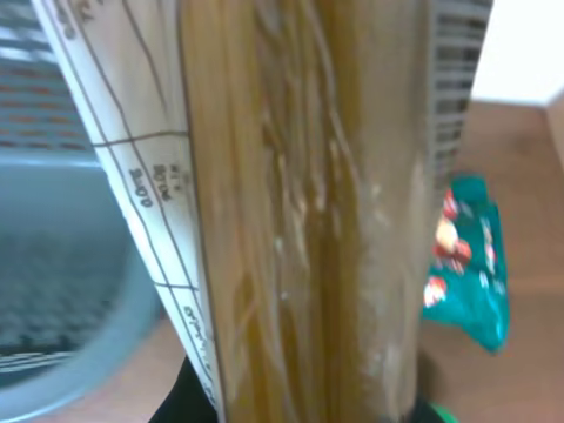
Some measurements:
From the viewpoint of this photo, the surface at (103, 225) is 0.466 m away.
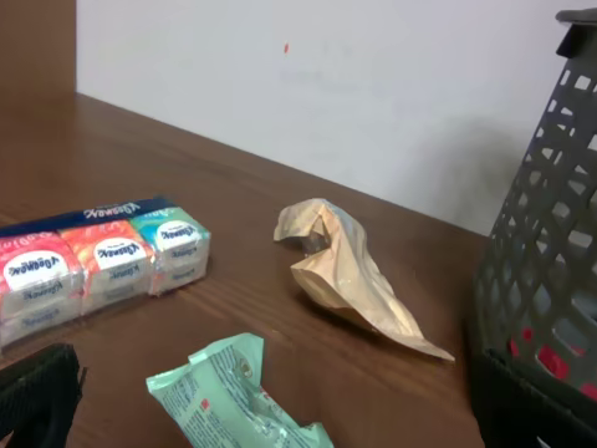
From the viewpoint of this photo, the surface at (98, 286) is 0.281 m away.
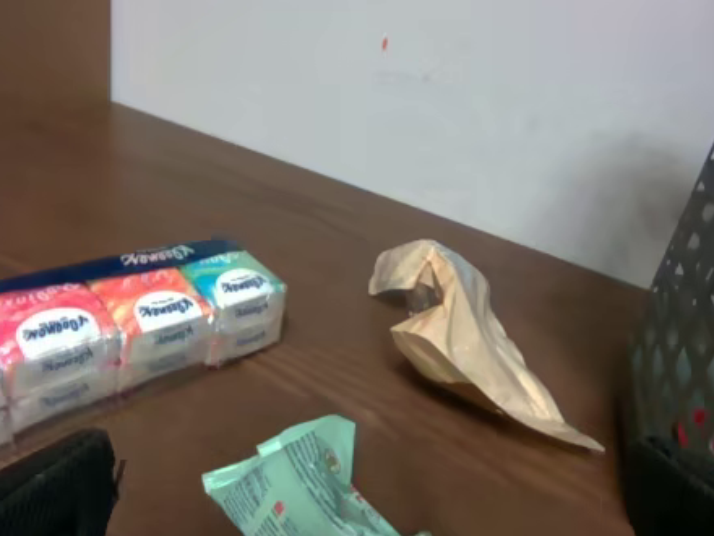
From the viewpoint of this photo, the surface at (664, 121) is 0.511 m away.
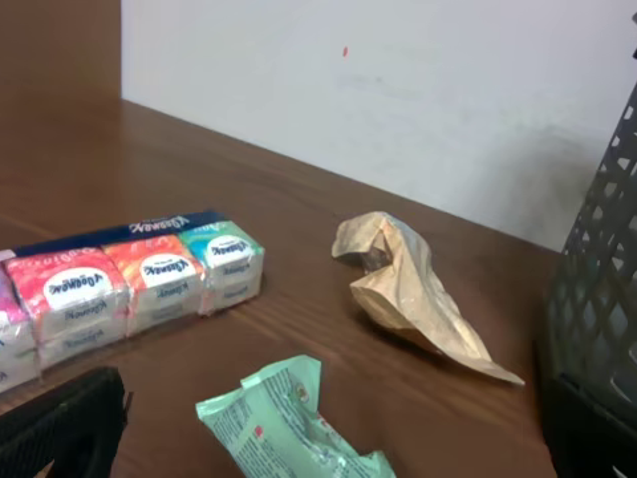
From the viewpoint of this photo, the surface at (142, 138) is 0.609 m away.
